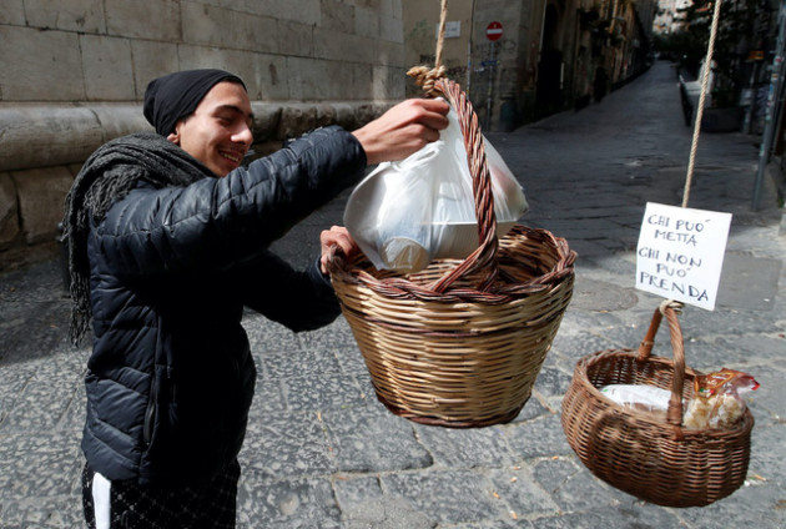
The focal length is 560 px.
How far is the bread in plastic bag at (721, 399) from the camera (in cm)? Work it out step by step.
Endpoints: (693, 384), (759, 385)
Real size ≈ 14.1 cm
Apparent size = √((759 - 693)² + (385 - 384)²) = 66 px
Depth = focal length × real size / apparent size = 560 × 14.1 / 66 = 119.6 cm
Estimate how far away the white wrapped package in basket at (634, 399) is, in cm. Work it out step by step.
Endpoints: (599, 389), (667, 408)
Real size ≈ 17.7 cm
Apparent size = √((667 - 599)² + (408 - 389)²) = 71 px
Depth = focal length × real size / apparent size = 560 × 17.7 / 71 = 139.6 cm
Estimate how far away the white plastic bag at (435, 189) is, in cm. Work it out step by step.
Endpoints: (367, 258), (499, 153)
Real size ≈ 30.4 cm
Apparent size = √((499 - 367)² + (258 - 153)²) = 169 px
Depth = focal length × real size / apparent size = 560 × 30.4 / 169 = 100.7 cm
